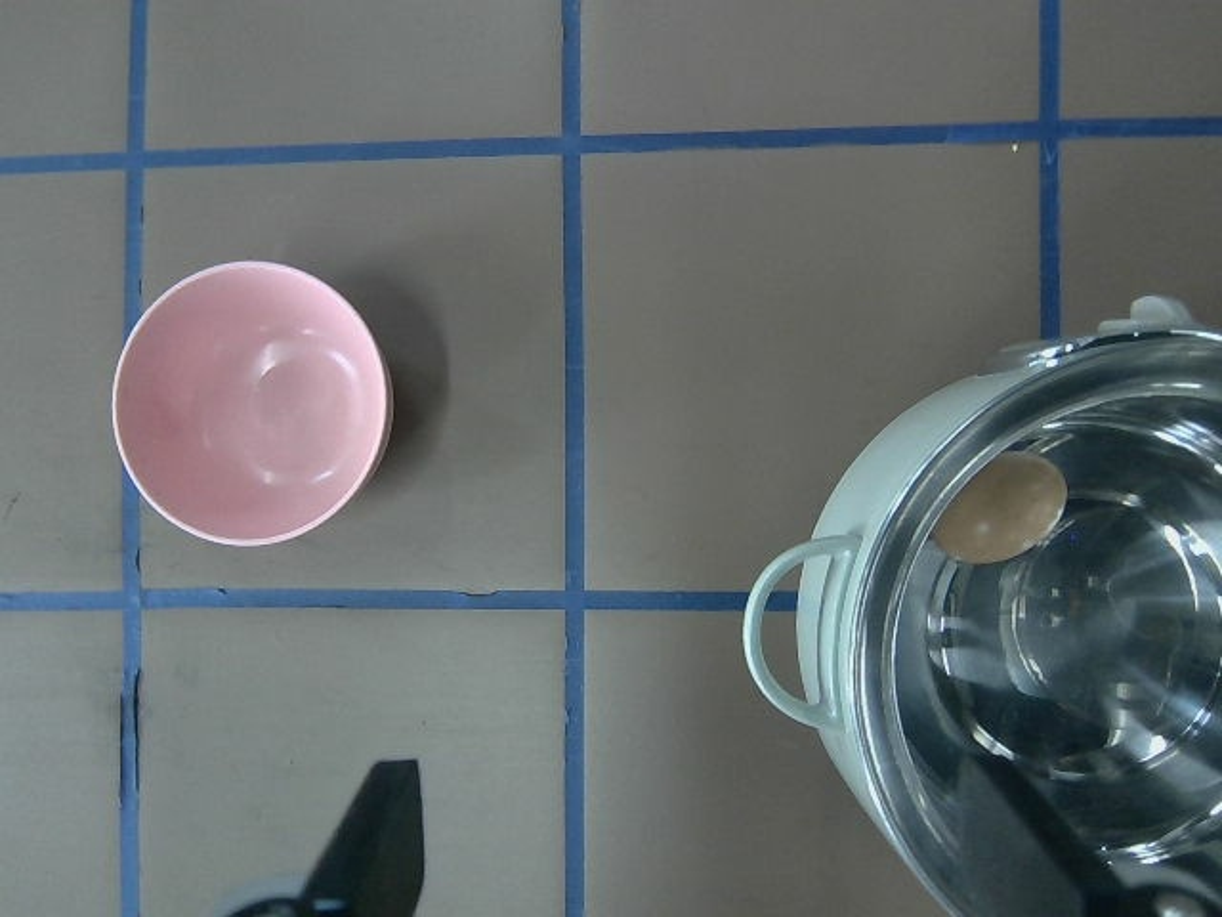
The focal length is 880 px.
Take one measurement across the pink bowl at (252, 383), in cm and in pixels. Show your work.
Actual span ≈ 13.3 cm
Opposite edges: (149, 503), (348, 304)
Span in pixels = √((348 − 149)² + (503 − 304)²) = 281 px
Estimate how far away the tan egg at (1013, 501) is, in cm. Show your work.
Actual span ≈ 5.6 cm
Opposite edges: (957, 558), (1051, 464)
Span in pixels = √((1051 − 957)² + (558 − 464)²) = 133 px
Distance from the camera = focal length × actual span ÷ span in pixels = 880 × 5.6 ÷ 133 = 37.1 cm
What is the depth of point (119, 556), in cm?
47.6
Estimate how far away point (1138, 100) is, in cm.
44.2
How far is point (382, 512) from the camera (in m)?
0.465
